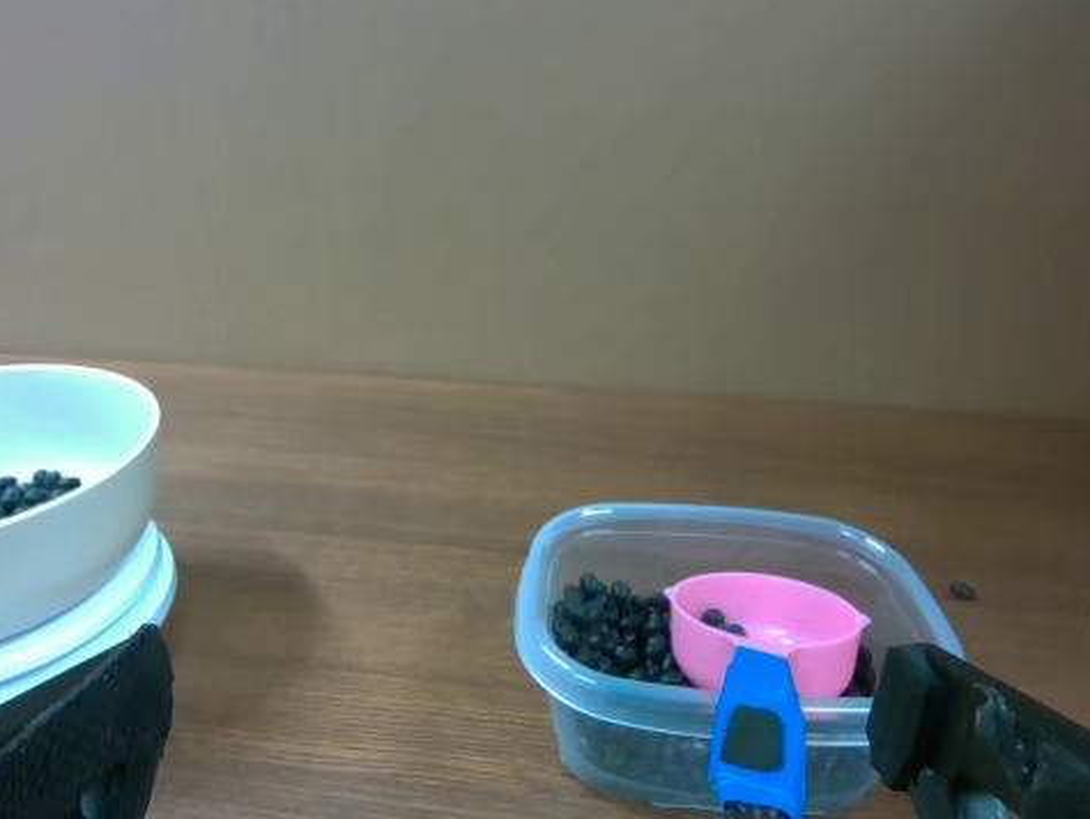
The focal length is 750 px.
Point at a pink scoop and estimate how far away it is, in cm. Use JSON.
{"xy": [801, 622], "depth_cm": 31.9}
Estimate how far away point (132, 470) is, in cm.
30.7
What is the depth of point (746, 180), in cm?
56.6
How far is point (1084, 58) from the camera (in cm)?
51.8
